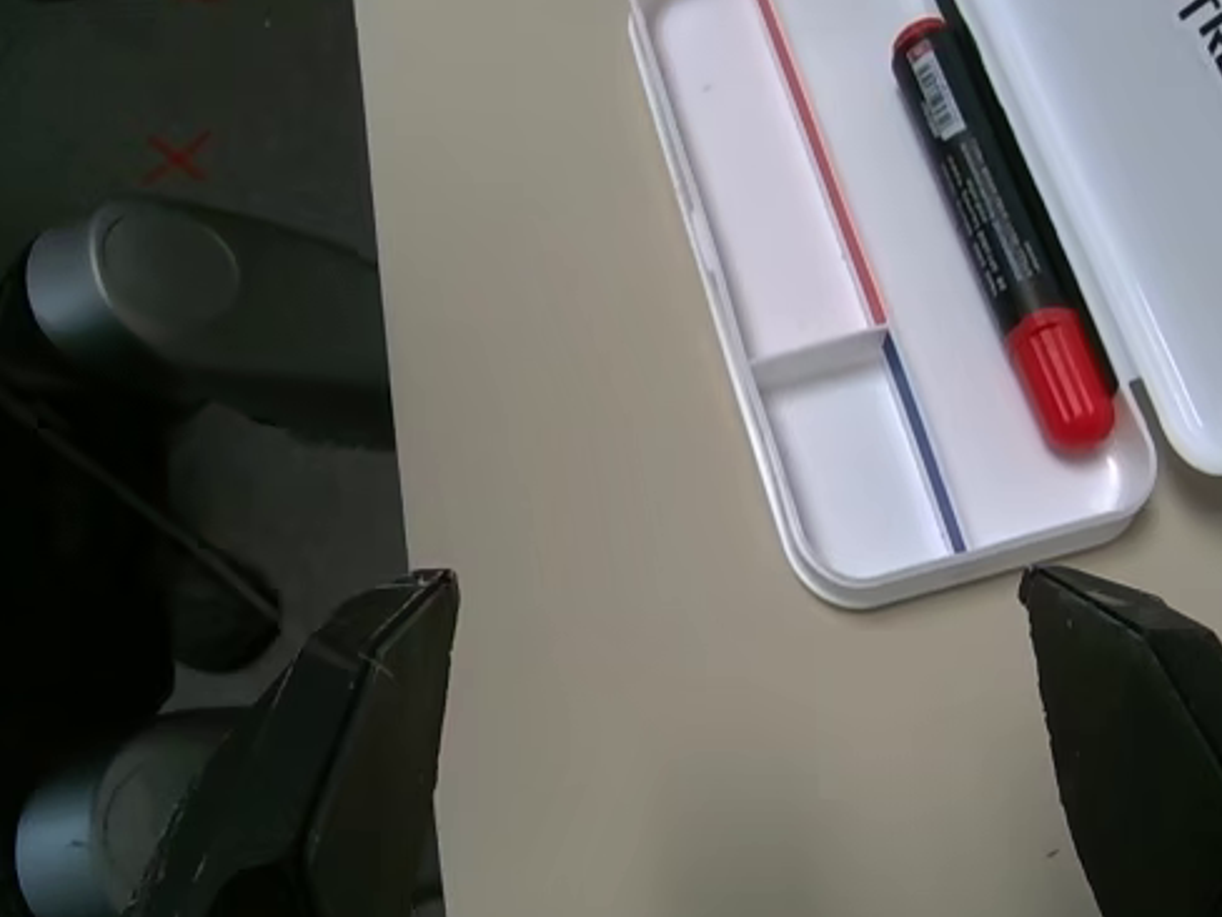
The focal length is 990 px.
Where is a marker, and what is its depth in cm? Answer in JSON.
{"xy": [1047, 347], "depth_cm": 23.4}
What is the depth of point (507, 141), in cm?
28.0
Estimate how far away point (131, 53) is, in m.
1.33
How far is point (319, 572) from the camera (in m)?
1.10
